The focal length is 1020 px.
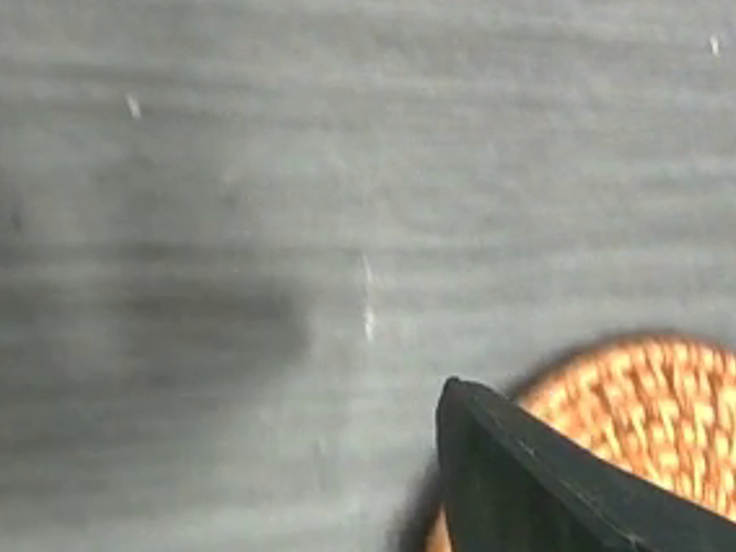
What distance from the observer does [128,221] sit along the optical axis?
0.154 meters

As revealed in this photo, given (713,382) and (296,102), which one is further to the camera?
(713,382)

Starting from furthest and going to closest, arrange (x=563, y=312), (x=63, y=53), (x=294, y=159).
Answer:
(x=563, y=312) > (x=294, y=159) > (x=63, y=53)

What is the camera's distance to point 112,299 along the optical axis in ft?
0.507

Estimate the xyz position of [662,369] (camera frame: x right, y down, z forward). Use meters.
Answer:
(0.056, 0.018, 0.206)

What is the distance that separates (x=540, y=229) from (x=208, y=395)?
0.069 meters

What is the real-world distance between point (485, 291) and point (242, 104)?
5.8 cm

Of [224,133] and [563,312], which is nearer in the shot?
[224,133]

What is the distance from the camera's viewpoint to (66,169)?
14.8cm

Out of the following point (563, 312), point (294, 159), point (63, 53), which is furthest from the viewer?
point (563, 312)

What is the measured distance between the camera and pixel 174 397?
163 millimetres

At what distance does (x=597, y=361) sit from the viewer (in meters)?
0.199

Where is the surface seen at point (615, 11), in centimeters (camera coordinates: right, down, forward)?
(4.4, -4.8, 19.1)

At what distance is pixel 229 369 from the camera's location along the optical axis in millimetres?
166

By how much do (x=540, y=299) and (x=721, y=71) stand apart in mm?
57

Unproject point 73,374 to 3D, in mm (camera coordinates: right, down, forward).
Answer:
(-46, 15, 154)

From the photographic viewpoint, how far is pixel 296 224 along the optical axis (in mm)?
168

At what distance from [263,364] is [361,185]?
0.112 feet

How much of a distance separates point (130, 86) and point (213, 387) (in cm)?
5.0

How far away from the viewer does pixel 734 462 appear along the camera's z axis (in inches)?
8.41

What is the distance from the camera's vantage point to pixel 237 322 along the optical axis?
0.166 metres
